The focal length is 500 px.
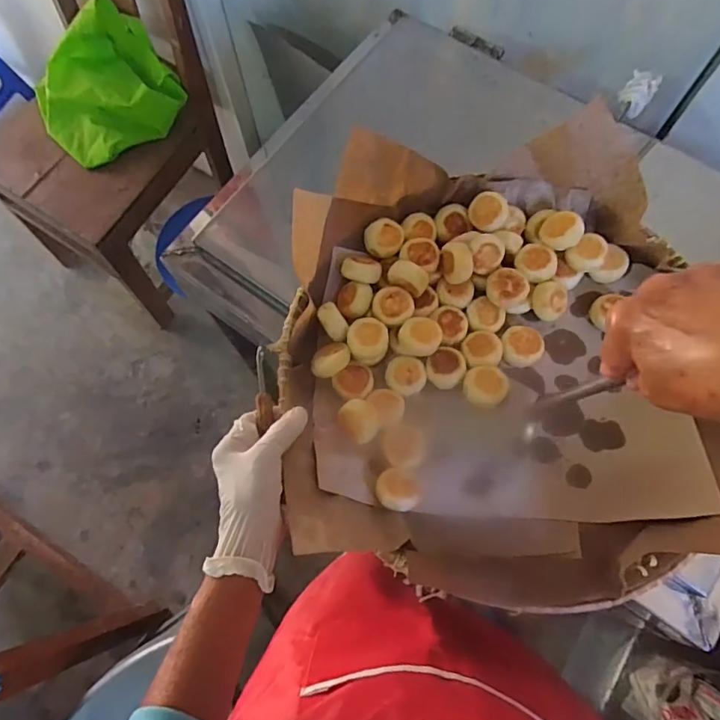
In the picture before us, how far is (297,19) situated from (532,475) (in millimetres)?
971

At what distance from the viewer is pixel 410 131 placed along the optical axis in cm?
75.1

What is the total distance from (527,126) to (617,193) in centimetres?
18.1

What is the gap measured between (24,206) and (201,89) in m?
0.452

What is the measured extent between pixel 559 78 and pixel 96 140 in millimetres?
922

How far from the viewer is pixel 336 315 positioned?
491 mm

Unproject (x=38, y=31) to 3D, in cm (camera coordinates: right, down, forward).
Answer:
(-93.0, -94.8, 142.8)

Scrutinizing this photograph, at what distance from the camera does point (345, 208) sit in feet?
1.685

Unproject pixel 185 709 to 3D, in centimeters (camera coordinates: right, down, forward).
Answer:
(-11.9, 23.8, 33.5)

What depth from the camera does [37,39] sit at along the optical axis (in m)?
1.433

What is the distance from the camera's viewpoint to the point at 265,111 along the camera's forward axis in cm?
123.8

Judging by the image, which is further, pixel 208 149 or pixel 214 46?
pixel 208 149

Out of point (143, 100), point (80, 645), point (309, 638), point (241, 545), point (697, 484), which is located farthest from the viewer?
point (143, 100)

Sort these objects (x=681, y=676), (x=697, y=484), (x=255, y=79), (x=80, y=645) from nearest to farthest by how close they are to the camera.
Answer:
(x=697, y=484) → (x=681, y=676) → (x=80, y=645) → (x=255, y=79)

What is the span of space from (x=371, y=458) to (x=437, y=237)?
0.248 meters

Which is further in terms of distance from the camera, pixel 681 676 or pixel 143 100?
pixel 143 100

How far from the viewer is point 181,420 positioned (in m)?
1.346

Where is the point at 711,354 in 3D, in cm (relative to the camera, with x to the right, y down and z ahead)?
(15.6, -0.3, 22.6)

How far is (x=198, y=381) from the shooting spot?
137.3cm

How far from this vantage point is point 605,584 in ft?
1.346

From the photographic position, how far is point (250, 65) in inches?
44.58

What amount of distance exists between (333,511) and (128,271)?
3.130ft

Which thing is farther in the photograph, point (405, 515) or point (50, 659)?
point (50, 659)
